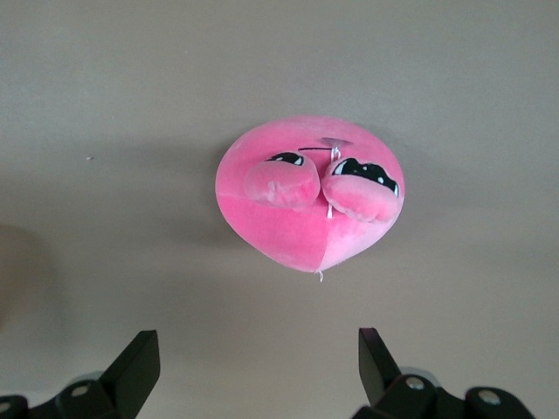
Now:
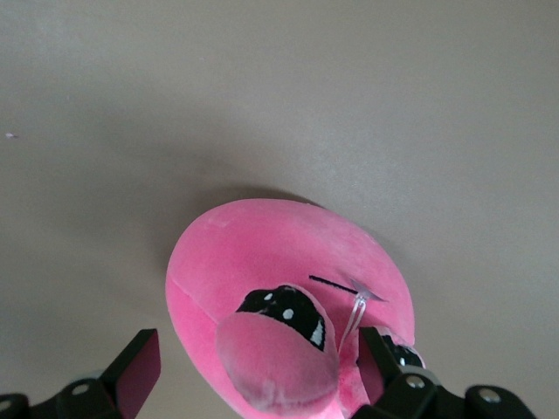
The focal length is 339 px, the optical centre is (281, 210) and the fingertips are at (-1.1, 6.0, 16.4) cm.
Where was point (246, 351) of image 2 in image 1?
[256, 177]
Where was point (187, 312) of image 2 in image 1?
[234, 207]
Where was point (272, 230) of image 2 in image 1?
[267, 134]
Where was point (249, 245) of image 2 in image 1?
[255, 147]
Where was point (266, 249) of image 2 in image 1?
[266, 144]
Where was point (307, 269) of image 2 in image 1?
[295, 146]
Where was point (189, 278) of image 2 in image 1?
[227, 186]
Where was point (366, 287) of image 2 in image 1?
[337, 140]
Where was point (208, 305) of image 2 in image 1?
[242, 192]
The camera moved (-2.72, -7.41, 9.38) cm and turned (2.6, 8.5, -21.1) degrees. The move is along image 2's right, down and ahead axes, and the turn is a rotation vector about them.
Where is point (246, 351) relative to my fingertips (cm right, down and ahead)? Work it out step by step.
In image 1: (256, 177)
Lens distortion: small
With the camera's turn undone = (256, 177) rotated by (-2.6, -8.5, 21.1) degrees = (217, 176)
Shift in y = 176 - 351 = -175 px
Pixels from centre = 176 - 210 = -34 px
Depth = (focal length * move down - pixels from centre * move ahead) / shift = (339 * (-7.41) - (-34) * 9.38) / (-175) = (-2511.99 - (-318.92)) / (-175) = -2193.07 / (-175) = 12.5 cm
Right of the camera = (x - centre x) * depth / focal length = (246 - 281) * 12.5 / 339 = -1.3 cm
Down from the camera = (y - centre y) * depth / focal length = (351 - 210) * 12.5 / 339 = 5.2 cm
Offset = (right, down, depth) - fingertips = (-1.3, 5.2, 12.5) - (-1.1, 6.0, 16.4) = (-0.2, -0.8, -3.9) cm
Between the fingers? maybe
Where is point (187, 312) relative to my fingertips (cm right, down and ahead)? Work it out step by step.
In image 1: (234, 207)
Lens distortion: small
With the camera's turn undone = (234, 207) rotated by (-2.6, -8.5, 21.1) degrees = (184, 196)
Shift in y = 196 - 312 = -116 px
Pixels from centre = 196 - 210 = -14 px
Depth = (focal length * move down - pixels from centre * move ahead) / shift = (339 * (-7.41) - (-14) * 9.38) / (-116) = (-2511.99 - (-131.32)) / (-116) = -2380.67 / (-116) = 20.5 cm
Right of the camera = (x - centre x) * depth / focal length = (187 - 281) * 20.5 / 339 = -5.7 cm
Down from the camera = (y - centre y) * depth / focal length = (312 - 210) * 20.5 / 339 = 6.2 cm
Offset = (right, down, depth) - fingertips = (-5.7, 6.2, 20.5) - (-1.1, 6.0, 16.4) = (-4.6, 0.2, 4.1) cm
Between the fingers? no
